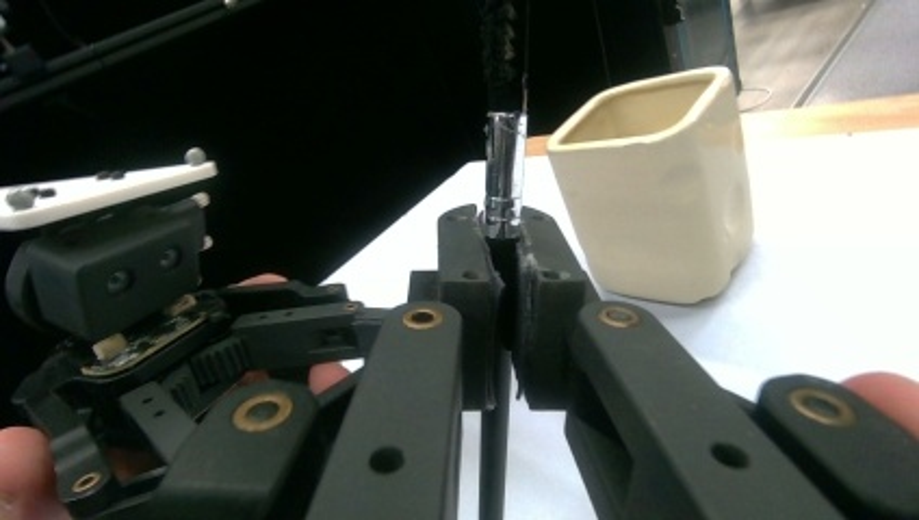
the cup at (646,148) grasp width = 9.3 cm
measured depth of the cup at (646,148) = 21.4 cm
